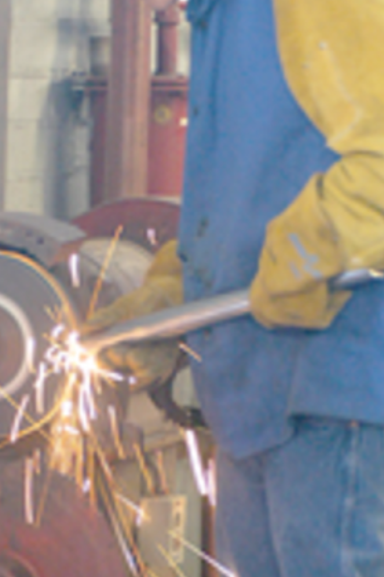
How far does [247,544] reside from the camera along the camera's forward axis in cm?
202

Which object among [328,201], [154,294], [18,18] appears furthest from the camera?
[18,18]

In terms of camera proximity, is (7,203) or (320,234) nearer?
(320,234)

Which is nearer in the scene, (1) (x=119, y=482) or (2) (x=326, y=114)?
(2) (x=326, y=114)

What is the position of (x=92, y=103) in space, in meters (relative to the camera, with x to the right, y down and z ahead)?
(-0.23, -0.42, 3.40)

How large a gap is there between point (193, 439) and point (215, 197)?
57 cm

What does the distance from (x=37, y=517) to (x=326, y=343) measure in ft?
1.75

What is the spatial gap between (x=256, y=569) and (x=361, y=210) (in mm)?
583

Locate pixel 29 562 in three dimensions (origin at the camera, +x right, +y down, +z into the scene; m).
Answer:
(-0.23, 0.40, 2.11)

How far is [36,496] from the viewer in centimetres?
210

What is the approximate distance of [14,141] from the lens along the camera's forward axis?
128 inches

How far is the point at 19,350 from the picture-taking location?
208cm

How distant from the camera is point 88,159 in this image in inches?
137

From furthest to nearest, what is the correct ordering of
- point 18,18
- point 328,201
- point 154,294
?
point 18,18 → point 154,294 → point 328,201

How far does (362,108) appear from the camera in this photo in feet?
5.65

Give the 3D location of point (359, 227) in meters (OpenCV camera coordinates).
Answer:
(0.19, -0.07, 1.71)

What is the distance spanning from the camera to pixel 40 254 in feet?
6.98

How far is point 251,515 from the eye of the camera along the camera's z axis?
2.01 m

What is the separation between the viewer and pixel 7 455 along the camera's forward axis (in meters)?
2.19

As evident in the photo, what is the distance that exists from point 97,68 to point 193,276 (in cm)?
153

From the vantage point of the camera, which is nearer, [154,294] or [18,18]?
[154,294]

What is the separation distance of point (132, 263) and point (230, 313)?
564 mm

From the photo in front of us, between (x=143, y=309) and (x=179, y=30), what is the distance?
78.7 inches
